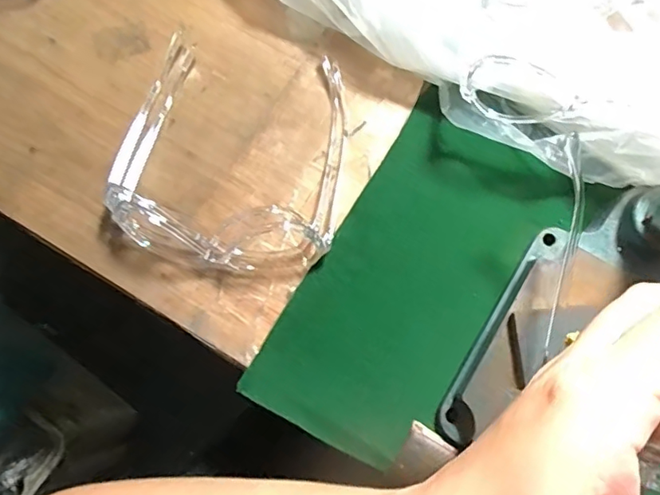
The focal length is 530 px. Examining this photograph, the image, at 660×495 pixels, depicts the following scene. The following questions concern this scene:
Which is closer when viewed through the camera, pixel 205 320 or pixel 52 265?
pixel 205 320

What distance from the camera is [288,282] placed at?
360mm

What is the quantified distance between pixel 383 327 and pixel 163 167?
182 millimetres

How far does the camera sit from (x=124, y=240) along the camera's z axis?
0.377 metres

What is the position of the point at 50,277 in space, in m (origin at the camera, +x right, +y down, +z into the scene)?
(-0.352, 0.034, 0.738)

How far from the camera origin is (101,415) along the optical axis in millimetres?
938

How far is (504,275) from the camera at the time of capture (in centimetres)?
34.0

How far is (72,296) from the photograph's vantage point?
30.83 inches

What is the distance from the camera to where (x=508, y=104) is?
1.161 feet

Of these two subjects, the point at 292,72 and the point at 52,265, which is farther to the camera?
the point at 52,265

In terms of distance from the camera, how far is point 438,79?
350 mm

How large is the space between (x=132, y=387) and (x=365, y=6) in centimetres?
79.6

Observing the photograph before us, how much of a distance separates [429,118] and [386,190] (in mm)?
59

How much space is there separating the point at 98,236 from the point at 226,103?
12.4cm

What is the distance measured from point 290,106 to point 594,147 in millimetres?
210

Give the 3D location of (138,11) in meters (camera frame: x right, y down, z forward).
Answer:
(-0.144, -0.180, 0.409)

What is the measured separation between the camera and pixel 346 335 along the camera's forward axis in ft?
1.140

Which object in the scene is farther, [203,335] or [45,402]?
[45,402]

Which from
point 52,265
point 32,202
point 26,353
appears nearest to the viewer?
point 32,202

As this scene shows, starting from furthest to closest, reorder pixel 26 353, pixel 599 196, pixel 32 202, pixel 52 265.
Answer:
pixel 26 353, pixel 52 265, pixel 32 202, pixel 599 196

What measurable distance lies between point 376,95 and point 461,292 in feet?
0.501

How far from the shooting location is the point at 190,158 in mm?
378

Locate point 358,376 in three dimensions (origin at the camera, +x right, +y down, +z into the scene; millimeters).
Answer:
(19, 79, 342)
